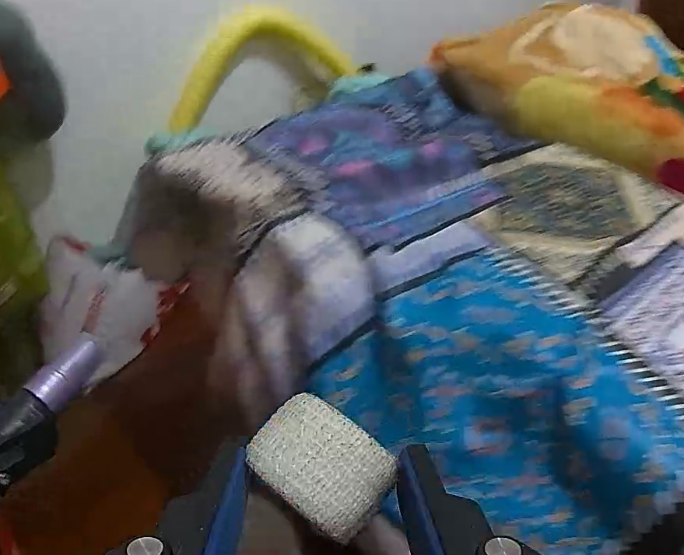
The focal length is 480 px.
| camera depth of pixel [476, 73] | 69.1 cm |
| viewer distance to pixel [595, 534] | 24.9 cm |
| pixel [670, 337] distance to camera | 30.3 cm |
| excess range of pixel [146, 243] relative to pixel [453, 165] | 15.2 cm |
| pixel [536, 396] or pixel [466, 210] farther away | pixel [466, 210] |
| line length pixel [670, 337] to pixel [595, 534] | 15.8 cm |
